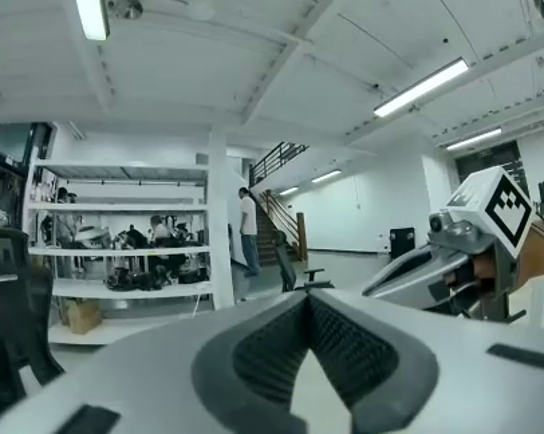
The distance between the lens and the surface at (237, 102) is 2.73 m.
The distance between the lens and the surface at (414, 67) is 1.78 m.
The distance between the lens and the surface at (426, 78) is 1.47 m.
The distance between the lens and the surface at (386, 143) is 4.28 m.
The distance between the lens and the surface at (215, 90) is 2.41 m.
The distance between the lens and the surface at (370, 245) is 5.01 m.
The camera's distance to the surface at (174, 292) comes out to 2.02 m.
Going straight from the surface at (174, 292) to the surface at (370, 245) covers 4.68 m.
